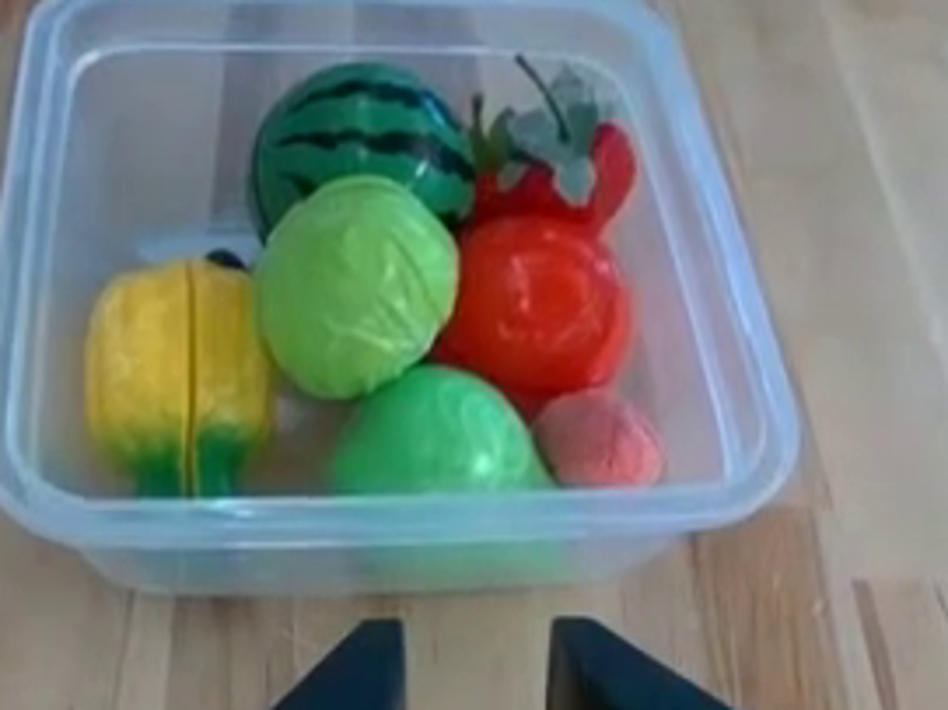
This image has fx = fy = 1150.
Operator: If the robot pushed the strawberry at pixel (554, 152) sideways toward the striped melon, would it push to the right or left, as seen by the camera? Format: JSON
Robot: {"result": "left"}
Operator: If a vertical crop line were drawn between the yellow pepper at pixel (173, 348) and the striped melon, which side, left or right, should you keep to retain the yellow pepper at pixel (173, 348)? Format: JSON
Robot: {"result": "left"}
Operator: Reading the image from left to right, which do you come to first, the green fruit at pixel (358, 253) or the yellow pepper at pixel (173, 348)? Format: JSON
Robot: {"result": "the yellow pepper"}
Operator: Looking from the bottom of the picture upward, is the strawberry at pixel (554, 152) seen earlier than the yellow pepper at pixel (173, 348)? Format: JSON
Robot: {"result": "no"}
